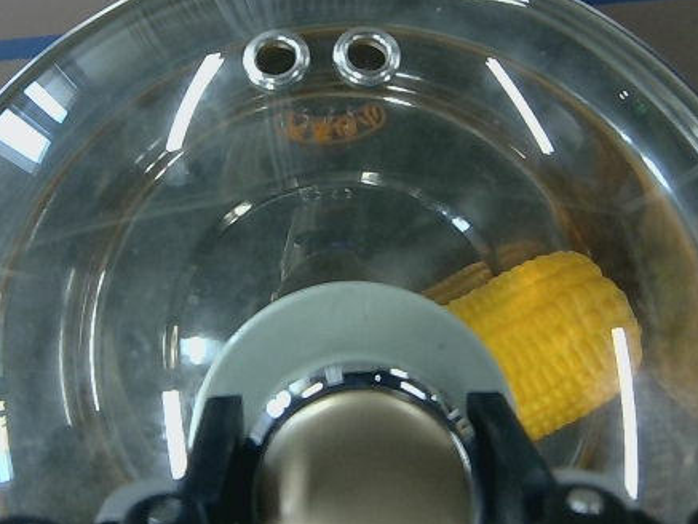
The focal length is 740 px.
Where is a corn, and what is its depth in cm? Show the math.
Pixel: (547, 317)
Edge pixels: (515, 268), (601, 404)
Span in pixels = sqrt((601 - 515)^2 + (404 - 268)^2) = 161 px
Real span ≈ 4.8 cm
Depth = focal length * real span / span in pixels = 740 * 4.8 / 161 = 22.1 cm
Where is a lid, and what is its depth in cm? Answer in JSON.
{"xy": [281, 122], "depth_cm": 23.0}
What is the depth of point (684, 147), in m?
0.192
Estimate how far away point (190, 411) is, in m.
0.231
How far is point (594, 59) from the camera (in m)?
0.195
